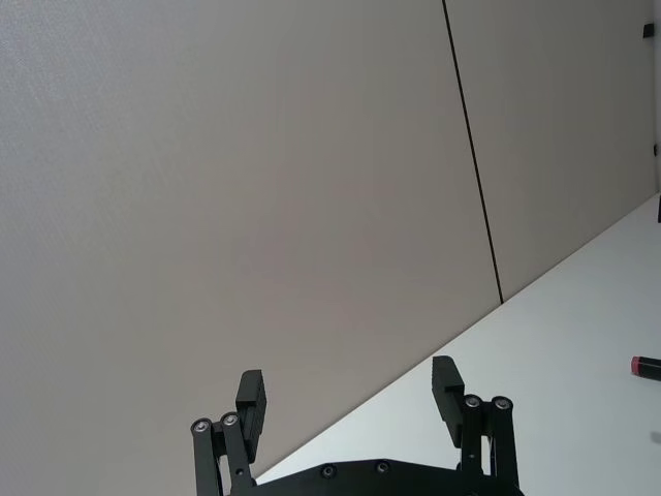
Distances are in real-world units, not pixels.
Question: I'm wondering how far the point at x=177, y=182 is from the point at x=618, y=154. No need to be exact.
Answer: 637 millimeters

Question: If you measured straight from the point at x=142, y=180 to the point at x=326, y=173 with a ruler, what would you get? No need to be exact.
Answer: 151 millimeters

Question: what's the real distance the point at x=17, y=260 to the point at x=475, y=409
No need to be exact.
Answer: 278 millimeters

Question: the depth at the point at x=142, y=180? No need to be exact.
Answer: 287 millimeters

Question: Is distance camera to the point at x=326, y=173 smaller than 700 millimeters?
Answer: Yes

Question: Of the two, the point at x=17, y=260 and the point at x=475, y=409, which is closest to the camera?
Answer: The point at x=475, y=409

